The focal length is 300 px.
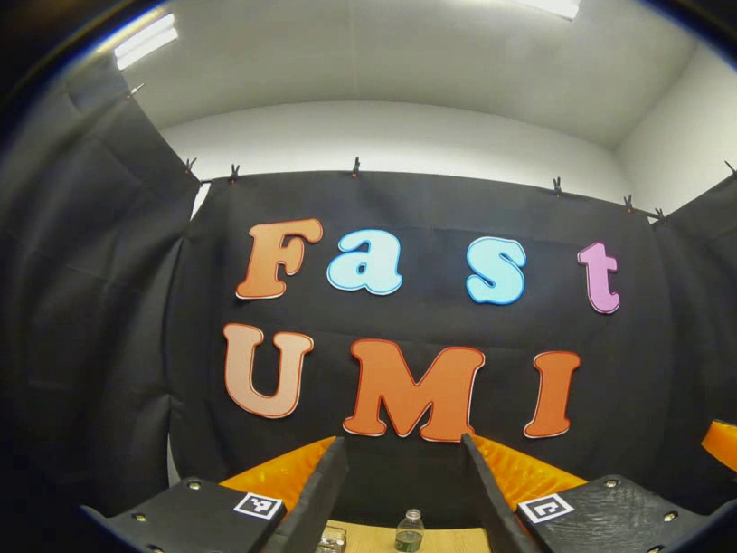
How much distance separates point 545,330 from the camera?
0.647m

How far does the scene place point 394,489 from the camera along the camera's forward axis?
565 millimetres

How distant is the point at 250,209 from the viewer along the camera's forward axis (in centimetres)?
91.3

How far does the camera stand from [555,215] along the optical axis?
78.7 cm

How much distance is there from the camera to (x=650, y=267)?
553 millimetres

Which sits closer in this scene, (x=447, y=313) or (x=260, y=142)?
(x=447, y=313)

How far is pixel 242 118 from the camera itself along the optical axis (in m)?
1.531

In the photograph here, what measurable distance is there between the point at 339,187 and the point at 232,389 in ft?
2.522

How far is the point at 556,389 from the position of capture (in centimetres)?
57.5

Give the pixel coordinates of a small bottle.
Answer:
(409, 533)

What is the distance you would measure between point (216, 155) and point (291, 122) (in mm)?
504

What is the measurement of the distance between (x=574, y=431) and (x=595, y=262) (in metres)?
0.555

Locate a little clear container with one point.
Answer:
(331, 543)

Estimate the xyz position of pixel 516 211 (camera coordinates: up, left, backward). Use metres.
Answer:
(0.242, -0.461, -0.807)

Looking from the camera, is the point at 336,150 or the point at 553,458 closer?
the point at 553,458

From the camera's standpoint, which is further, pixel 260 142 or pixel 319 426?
pixel 260 142

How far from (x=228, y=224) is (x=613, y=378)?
130.1 cm

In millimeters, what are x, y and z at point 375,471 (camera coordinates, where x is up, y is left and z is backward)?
(-573, -1, -593)

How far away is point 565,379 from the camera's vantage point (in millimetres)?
575
